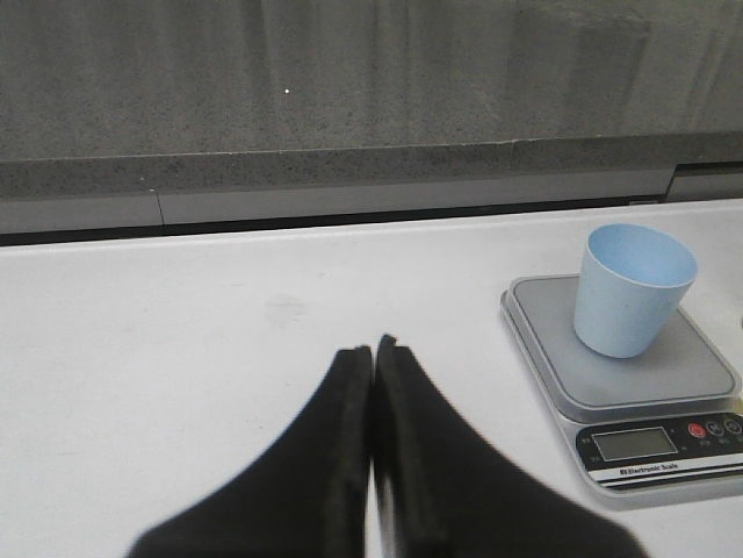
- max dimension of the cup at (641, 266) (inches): 4
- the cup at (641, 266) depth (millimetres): 438
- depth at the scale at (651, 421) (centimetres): 41
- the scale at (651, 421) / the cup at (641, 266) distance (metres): 0.11
